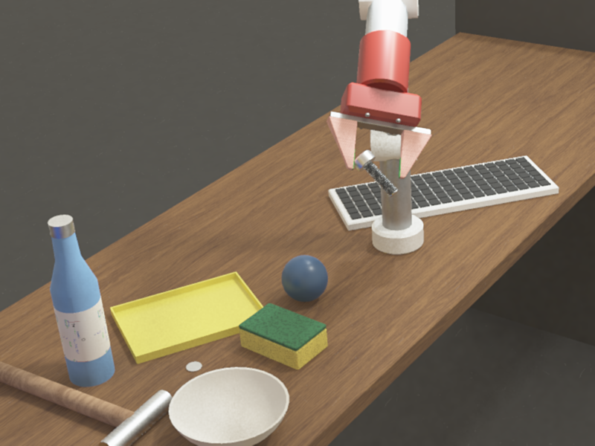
Distance from the tray near 185,317 to the keyboard near 448,191? I need it in metres. Format: JSON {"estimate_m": 0.51}
i need the depth for the sponge near 283,335
I need it in metres. Format: JSON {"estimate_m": 1.40}
Of the keyboard near 448,191 and the bowl near 229,407, is the latter farther from the camera? Format: JSON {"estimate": false}
How much is the distance from the sponge near 283,335 to the bowl near 229,407? I need it in metres. Format: JSON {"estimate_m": 0.13}
What's the camera depth reading for the spot at pixel 399,57? I need it in metres. Format: JSON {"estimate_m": 1.16}
I need to know which of the spot at pixel 134,61 and the tray near 185,317 is farther from the camera. Format: JSON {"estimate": "spot at pixel 134,61"}
